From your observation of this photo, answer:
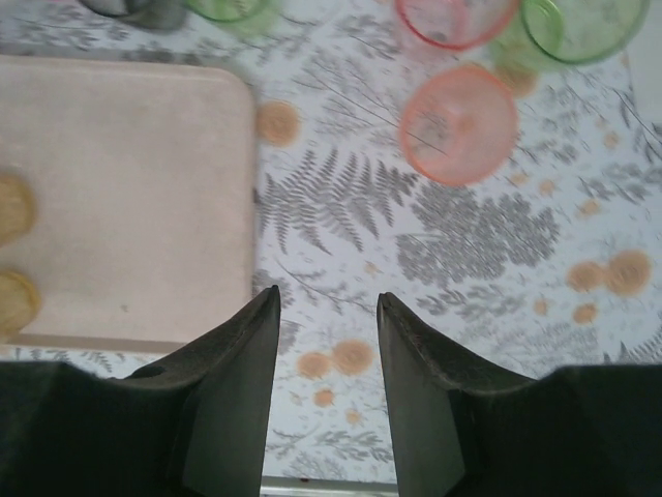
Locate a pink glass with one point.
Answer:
(457,124)

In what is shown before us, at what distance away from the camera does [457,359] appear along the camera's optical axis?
0.083m

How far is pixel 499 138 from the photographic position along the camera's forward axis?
0.368 m

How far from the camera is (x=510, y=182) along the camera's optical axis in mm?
376

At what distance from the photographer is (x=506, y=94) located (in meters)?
0.360

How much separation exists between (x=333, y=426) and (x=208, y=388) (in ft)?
1.318

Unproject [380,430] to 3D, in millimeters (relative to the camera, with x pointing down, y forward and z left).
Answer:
(195, 430, -50)

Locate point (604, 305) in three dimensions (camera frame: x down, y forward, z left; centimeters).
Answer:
(5.9, 40.0, -27.0)

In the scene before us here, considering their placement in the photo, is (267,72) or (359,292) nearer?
(267,72)

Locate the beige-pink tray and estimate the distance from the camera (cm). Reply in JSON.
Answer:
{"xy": [124, 198], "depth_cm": 37.8}

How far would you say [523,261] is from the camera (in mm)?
392

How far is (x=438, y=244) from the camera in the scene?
15.30 inches

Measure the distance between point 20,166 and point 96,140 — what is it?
7.8 centimetres

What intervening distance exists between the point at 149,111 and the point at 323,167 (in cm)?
16.3

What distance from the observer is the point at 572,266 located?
0.392 m

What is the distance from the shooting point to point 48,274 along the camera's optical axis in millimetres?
394

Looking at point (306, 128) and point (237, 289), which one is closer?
point (306, 128)

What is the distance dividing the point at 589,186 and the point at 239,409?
1.312 ft
